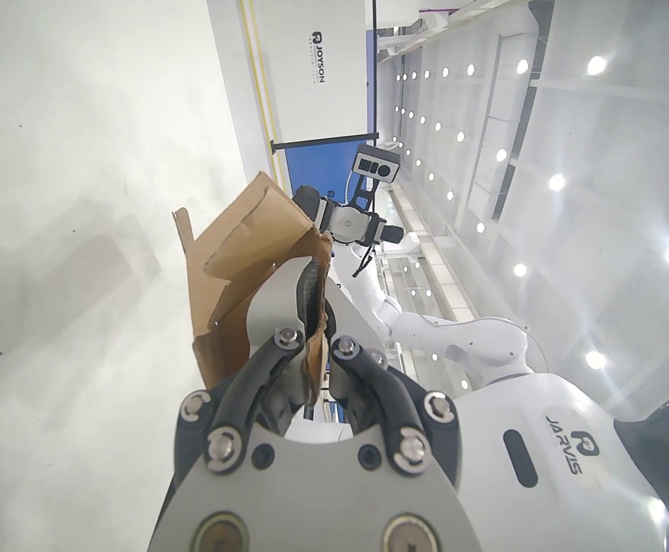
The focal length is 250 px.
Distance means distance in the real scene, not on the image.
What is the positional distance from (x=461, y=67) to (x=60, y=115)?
753.9 cm

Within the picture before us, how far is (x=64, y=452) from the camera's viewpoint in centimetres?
17.8

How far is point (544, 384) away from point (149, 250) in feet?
1.902

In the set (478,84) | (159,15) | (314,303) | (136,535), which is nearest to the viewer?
(314,303)

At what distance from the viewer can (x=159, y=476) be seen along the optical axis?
0.281m

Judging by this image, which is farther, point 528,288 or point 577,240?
point 528,288

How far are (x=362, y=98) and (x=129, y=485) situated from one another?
9.782 ft

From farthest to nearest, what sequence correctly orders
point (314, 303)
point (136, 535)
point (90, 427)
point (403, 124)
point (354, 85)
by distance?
point (403, 124), point (354, 85), point (136, 535), point (90, 427), point (314, 303)

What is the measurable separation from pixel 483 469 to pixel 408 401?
37.9 centimetres

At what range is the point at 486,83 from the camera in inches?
182.49

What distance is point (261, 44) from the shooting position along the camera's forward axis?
85.61 inches

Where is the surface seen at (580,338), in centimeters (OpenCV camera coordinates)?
(392.7, 87.3, 349.4)

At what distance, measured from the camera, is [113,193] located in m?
0.231

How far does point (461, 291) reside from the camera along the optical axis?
18.543 feet

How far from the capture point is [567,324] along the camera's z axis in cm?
369.6

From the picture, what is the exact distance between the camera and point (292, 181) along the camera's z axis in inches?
116.50

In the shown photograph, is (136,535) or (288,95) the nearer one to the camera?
(136,535)

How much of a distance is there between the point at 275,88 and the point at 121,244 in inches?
111.86

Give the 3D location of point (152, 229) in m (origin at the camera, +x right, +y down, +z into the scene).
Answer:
(-0.193, -0.059, 0.283)

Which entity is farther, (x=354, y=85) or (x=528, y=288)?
(x=528, y=288)

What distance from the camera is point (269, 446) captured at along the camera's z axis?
60 millimetres

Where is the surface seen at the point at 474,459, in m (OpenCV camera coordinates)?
(0.213, 0.246, 0.328)

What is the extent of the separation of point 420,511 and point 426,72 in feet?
28.679
